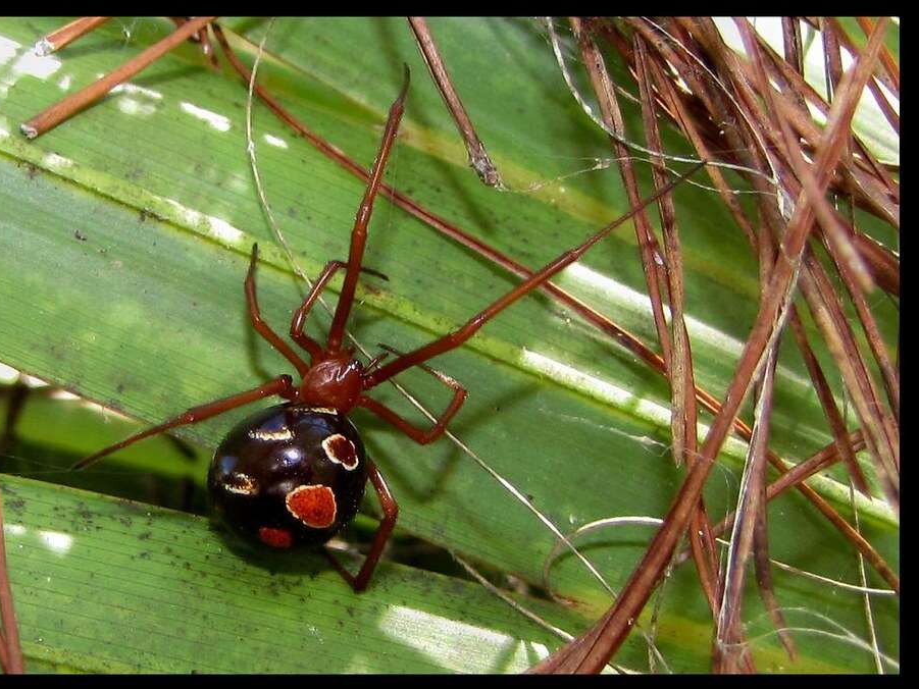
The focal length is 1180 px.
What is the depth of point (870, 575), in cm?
7.2
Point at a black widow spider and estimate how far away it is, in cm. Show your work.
Pixel: (314, 430)
Edges: (236, 530), (700, 165)
Span in the image = √((700 − 236)² + (530 − 165)²) = 590 px
Physical span ≈ 3.3 cm
Distance = focal length × physical span ÷ span in the image = 1180 × 3.3 ÷ 590 = 6.6 cm
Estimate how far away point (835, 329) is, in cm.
6.6
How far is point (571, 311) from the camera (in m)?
0.073
